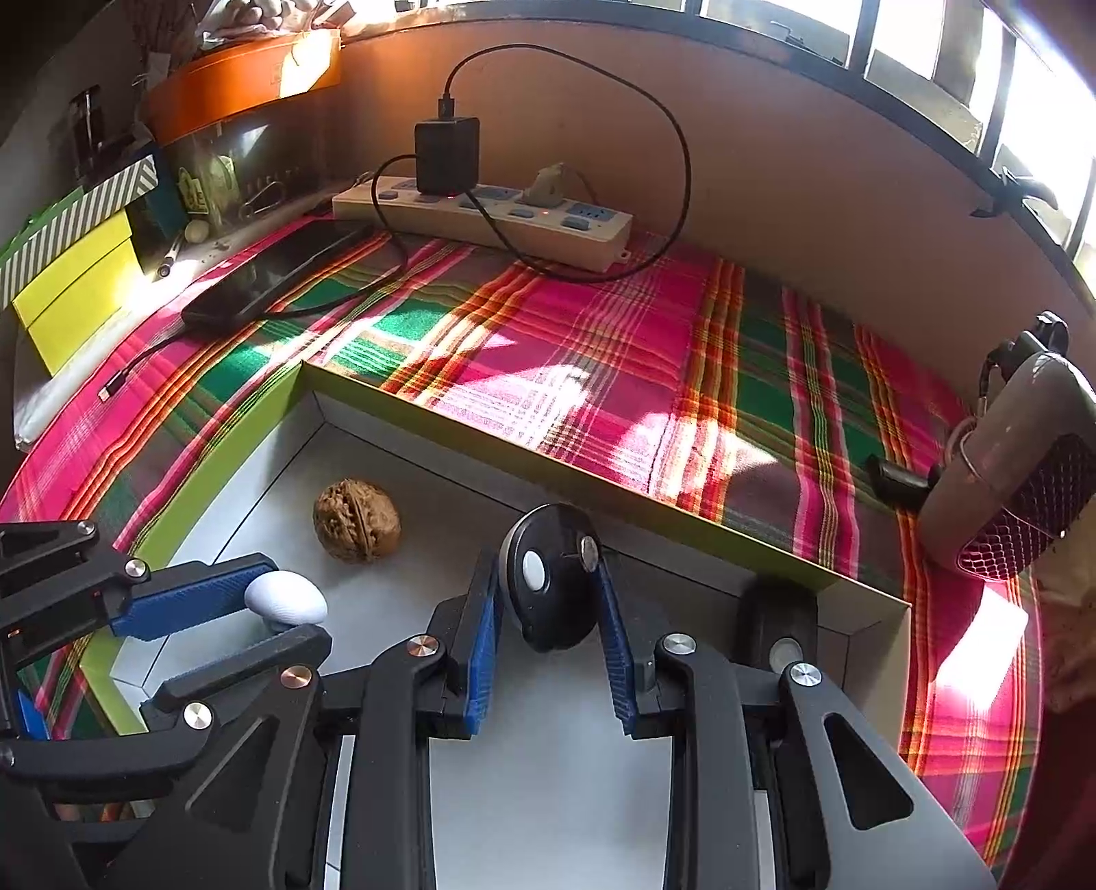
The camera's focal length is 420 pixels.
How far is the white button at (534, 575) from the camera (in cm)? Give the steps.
Real span ~ 1.1 cm
Edges: (532, 550), (536, 592)
Apparent span = sqrt((536 - 532)**2 + (592 - 550)**2) = 42 px
Distance = focal length * real span / apparent span = 420 * 1.1 / 42 = 11.0 cm
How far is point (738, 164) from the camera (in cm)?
25.7
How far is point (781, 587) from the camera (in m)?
0.114
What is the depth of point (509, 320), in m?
0.219
